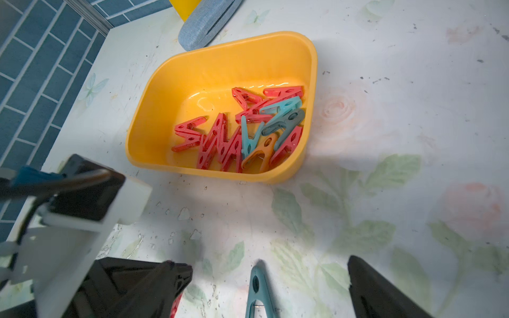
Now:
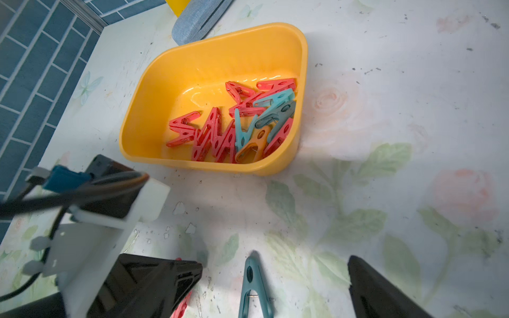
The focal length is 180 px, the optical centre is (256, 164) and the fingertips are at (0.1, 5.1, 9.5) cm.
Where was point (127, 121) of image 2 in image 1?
[133, 125]
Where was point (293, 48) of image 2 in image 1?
[301, 56]
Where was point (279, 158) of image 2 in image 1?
[287, 169]
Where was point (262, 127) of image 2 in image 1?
[269, 135]
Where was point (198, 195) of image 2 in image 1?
[203, 201]
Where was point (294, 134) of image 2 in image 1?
[304, 145]
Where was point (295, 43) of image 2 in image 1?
[304, 52]
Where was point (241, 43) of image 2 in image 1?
[249, 51]
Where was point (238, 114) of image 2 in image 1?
[245, 121]
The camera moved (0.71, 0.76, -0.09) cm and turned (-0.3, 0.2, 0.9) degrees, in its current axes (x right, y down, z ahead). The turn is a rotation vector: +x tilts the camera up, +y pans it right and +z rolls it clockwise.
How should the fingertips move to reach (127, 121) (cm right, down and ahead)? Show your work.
In image 1: (133, 125)
Lens distortion: small
Corrected for the turn = (133, 125) rotated by (0.3, -0.2, -0.9) degrees = (131, 126)
Shift in y = 126 − 121 = 5 px, too small to triangulate
Estimated depth ≈ 25.4 cm
Right of the camera ≈ -18.4 cm
Down from the camera ≈ -5.7 cm
From the fingertips = (right, down, depth) − fingertips = (-18.4, -5.7, 25.4) − (0.1, 5.1, 9.5) = (-18.5, -10.8, 15.9) cm
Between the fingers? no
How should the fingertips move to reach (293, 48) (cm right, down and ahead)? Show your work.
In image 1: (301, 56)
Lens distortion: small
Corrected for the turn = (301, 56) rotated by (0.3, -0.2, -0.9) degrees = (299, 54)
Shift in x = 299 − 293 = 6 px, too small to triangulate
Estimated depth ≈ 20.9 cm
Right of the camera ≈ 4.3 cm
Down from the camera ≈ -12.7 cm
From the fingertips = (right, down, depth) − fingertips = (4.3, -12.7, 20.9) − (0.1, 5.1, 9.5) = (4.2, -17.8, 11.4) cm
Between the fingers? no
